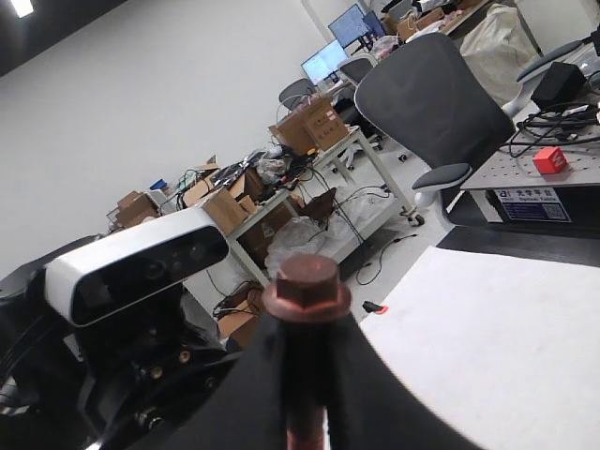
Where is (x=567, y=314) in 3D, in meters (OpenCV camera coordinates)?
(0.311, 0.128, 0.545)

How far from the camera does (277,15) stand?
383.8 centimetres

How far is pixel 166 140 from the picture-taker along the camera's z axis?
3590 mm

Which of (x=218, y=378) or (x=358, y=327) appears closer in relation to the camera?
(x=358, y=327)

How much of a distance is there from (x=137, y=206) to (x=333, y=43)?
2.134 meters

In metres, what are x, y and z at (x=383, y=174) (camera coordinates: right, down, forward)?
(0.463, -0.175, 2.642)

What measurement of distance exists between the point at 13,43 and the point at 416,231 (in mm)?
2982

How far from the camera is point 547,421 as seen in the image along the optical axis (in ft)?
1.490

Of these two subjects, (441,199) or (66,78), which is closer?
(441,199)

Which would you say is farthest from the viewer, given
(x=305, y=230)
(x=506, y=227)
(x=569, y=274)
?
(x=305, y=230)

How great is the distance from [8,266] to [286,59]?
103.53 inches

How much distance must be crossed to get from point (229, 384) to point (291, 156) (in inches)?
94.55

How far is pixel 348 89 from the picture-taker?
3604 mm

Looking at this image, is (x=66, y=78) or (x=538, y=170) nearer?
(x=538, y=170)

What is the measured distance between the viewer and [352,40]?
13.221ft

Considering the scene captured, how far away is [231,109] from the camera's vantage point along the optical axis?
373.4 cm

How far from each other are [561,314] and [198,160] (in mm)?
3354

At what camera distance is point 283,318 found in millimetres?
96

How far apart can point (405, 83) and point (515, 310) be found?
1.138 metres

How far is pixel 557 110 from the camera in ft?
2.765

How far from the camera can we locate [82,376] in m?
0.242

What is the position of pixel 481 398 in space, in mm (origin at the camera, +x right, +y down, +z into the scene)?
(200, 218, 522)

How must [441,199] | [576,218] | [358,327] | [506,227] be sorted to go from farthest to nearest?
[441,199]
[506,227]
[576,218]
[358,327]
